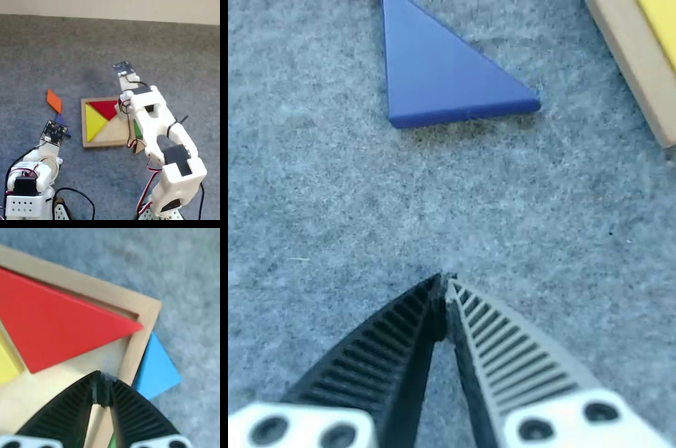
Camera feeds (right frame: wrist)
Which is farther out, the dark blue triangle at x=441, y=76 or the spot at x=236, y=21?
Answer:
spot at x=236, y=21
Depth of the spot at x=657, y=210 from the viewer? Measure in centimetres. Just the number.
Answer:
12.2
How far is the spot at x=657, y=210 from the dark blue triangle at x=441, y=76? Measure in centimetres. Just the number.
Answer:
7.6
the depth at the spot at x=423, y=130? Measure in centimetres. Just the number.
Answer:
13.9
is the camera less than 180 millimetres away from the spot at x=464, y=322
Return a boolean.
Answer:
true
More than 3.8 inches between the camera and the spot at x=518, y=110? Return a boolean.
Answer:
true
